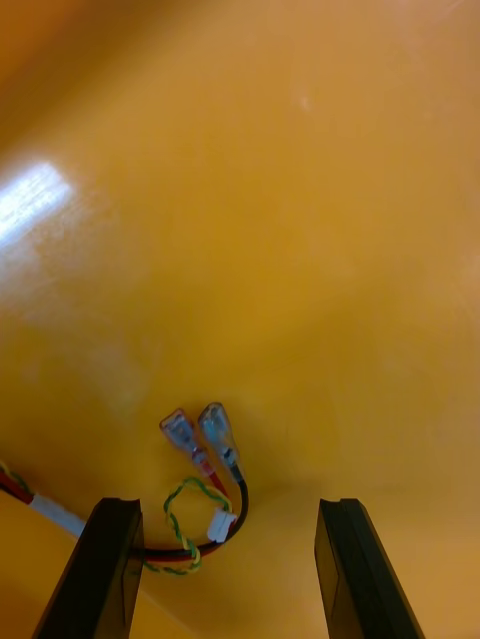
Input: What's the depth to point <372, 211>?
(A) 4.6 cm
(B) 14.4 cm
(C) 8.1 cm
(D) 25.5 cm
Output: C
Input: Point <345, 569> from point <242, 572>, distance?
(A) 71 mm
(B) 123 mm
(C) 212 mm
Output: A
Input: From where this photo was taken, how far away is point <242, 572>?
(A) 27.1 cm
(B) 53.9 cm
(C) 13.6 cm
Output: C
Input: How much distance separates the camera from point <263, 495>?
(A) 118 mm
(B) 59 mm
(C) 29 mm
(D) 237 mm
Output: A
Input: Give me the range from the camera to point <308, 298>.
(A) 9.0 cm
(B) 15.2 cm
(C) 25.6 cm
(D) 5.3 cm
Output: A
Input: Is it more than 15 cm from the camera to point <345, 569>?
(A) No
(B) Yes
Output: A
